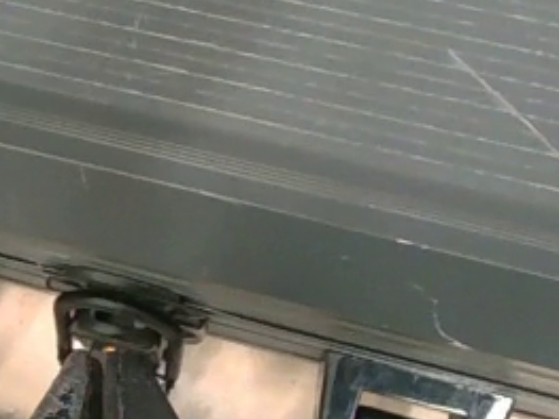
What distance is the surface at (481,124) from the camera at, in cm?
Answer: 14.6 cm.
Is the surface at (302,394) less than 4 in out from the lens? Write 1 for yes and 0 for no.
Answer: 0
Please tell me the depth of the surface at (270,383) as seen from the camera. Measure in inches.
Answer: 8.9 in.
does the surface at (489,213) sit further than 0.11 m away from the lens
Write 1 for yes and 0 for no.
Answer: 1
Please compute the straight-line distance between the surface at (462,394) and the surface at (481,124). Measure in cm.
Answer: 5.9 cm.
